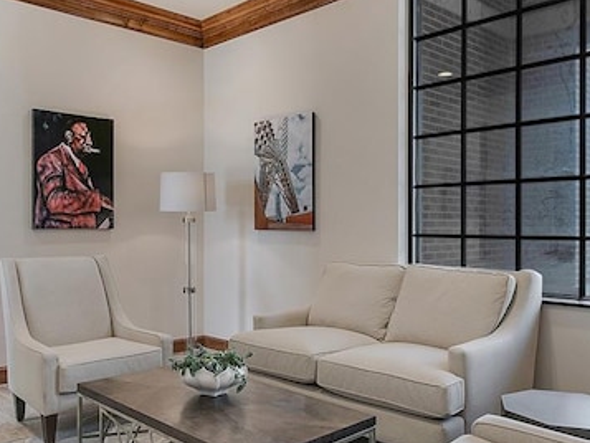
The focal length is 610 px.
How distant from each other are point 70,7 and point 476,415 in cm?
397

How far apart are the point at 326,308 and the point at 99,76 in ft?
8.49

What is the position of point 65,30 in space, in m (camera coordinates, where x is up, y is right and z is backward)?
(1.45, -1.74, -4.54)

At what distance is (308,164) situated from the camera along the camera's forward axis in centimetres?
450

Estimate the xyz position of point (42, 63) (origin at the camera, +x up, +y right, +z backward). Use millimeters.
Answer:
(1163, -1866, -4393)

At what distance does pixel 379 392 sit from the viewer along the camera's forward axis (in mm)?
2817

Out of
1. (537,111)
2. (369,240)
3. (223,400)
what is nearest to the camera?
(223,400)

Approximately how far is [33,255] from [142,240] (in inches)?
37.8

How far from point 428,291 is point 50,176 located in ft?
9.23

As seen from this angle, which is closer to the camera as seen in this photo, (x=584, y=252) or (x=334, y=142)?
(x=584, y=252)

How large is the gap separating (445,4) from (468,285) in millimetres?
1835

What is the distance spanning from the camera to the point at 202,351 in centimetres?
257

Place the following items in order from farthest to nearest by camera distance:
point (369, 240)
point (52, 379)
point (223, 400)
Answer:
point (369, 240) → point (52, 379) → point (223, 400)

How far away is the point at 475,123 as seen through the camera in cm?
381

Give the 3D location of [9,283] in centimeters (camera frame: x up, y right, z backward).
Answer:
(-36, -167, -344)

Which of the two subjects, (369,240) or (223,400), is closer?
(223,400)

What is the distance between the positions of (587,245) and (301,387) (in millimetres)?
1693

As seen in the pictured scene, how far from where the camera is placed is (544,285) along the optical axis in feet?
11.4

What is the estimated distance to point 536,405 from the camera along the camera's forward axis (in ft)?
8.18

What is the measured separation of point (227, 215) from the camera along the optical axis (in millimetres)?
5235

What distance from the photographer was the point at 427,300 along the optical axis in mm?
3417

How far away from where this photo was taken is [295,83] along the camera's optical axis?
15.4ft
